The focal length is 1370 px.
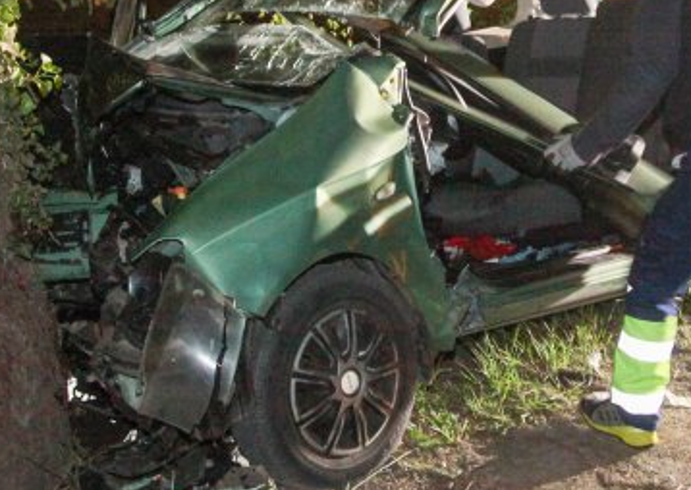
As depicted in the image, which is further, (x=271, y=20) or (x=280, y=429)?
(x=271, y=20)

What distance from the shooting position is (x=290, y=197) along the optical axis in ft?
14.0

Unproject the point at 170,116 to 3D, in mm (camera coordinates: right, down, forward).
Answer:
(-639, -469, 4978)

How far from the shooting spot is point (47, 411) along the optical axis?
14.4 ft

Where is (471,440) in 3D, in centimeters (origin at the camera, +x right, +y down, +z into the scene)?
(45, 70, 505)

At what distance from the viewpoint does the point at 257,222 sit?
4204 millimetres

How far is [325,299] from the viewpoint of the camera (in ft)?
14.5

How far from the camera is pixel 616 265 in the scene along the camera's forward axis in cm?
538

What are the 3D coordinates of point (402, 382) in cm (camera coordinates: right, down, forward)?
(19, 46, 470)

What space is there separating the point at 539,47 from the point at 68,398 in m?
2.60

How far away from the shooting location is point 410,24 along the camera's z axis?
16.9 feet

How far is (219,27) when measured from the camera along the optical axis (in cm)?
569

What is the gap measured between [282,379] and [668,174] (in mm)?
1953

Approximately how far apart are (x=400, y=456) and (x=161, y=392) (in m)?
1.06

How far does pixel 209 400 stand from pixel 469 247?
167 centimetres

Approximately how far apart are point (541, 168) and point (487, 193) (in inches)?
31.0

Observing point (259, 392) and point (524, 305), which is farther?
point (524, 305)

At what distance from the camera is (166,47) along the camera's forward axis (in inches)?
220

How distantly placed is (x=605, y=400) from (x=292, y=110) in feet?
5.21

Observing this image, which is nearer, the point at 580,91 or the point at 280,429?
the point at 280,429

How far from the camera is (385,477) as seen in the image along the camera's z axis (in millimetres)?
4728
